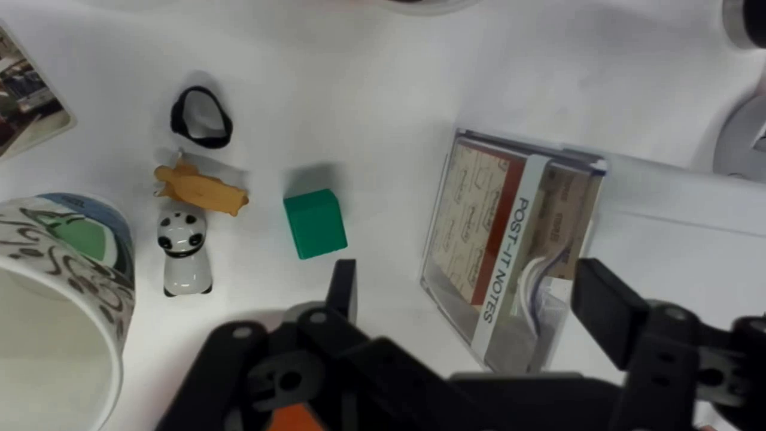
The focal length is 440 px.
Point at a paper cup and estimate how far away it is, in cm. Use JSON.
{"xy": [70, 318], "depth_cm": 22.7}
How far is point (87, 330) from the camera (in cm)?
21.6
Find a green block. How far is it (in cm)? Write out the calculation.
Pixel: (312, 208)
Edges: (308, 193), (324, 253)
Size in the image = √((324 - 308)² + (253 - 193)²) = 62 px
Actual size ≈ 3.7 cm
Depth = focal length · actual size / size in the image = 440 · 3.7 / 62 = 26.3 cm
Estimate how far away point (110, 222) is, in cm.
22.5
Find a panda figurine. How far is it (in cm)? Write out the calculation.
Pixel: (182, 226)
Edges: (179, 210), (188, 294)
Size in the image = √((188 - 179)² + (294 - 210)²) = 84 px
Actual size ≈ 5.0 cm
Depth = focal length · actual size / size in the image = 440 · 5.0 / 84 = 26.2 cm
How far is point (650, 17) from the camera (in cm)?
30.7
